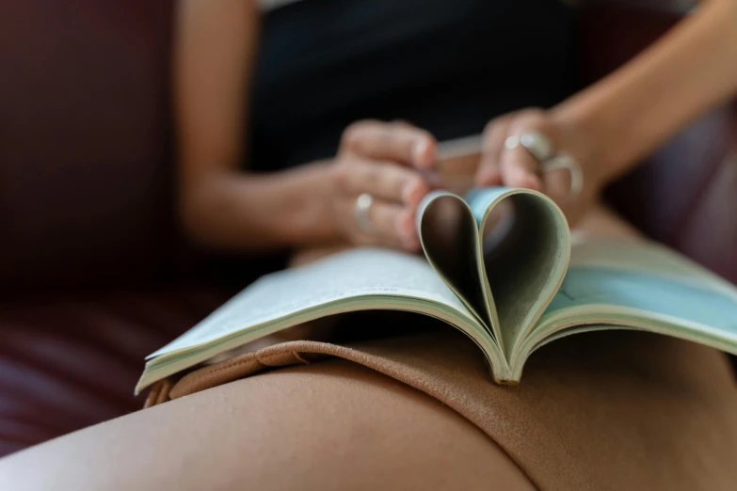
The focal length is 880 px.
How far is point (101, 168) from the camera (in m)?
0.551
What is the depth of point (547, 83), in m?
0.609
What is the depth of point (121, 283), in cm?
57.8
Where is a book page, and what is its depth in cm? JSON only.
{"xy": [322, 293], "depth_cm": 34.9}
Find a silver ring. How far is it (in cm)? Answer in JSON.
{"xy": [532, 144], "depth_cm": 43.8}
